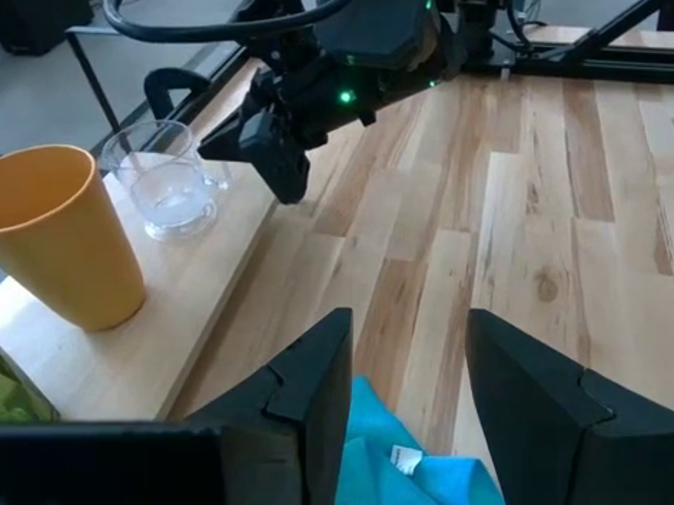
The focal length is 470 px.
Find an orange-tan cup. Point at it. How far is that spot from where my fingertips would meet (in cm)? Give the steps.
Where the fingertips would meet: at (418, 332), depth ~ 11.0 cm
Orange-tan cup: at (36, 188), depth ~ 31.7 cm
Ahead = object depth - fingertip depth = 31.7 - 11.0 = 20.7 cm
Right of the fingertips ~ -24.4 cm
Down from the fingertips ~ -6.3 cm
Total distance = sqrt(ahead**2 + right**2 + down**2) = sqrt(20.7**2 + (-24.4)**2 + (-6.3)**2) = 32.6 cm
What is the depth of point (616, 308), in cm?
41.0
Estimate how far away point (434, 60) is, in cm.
30.8
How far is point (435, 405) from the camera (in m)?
0.357
